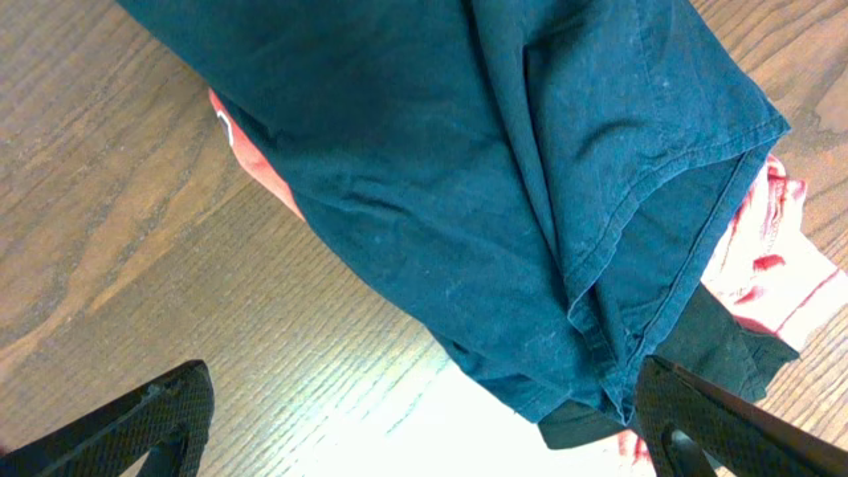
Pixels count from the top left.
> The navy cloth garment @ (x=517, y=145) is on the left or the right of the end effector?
Right.
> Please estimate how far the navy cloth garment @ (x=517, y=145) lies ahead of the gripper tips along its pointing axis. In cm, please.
14.3 centimetres.
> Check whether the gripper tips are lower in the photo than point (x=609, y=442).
No.
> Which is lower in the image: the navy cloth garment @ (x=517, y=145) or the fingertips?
The fingertips.
